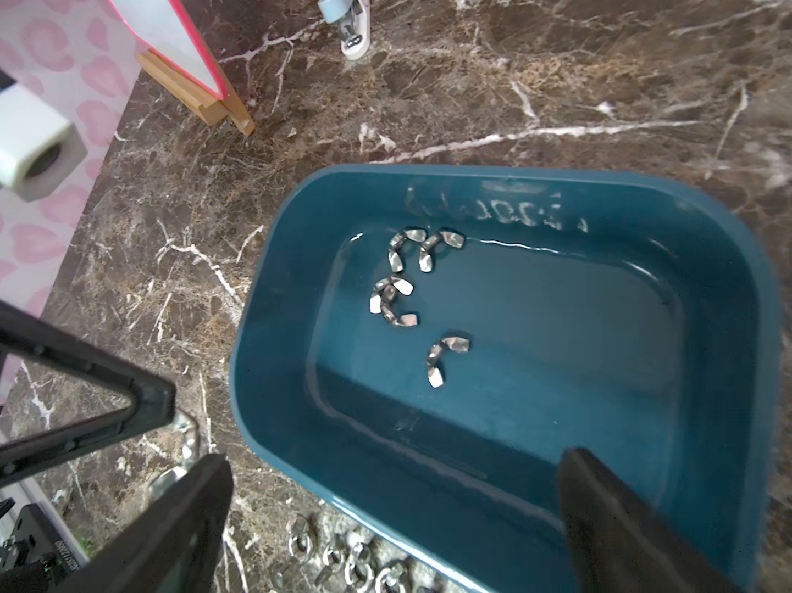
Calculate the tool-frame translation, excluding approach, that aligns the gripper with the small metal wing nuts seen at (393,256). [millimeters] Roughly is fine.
right: 2, down: 24

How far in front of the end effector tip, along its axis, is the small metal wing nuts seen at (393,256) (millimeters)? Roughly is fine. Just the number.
175

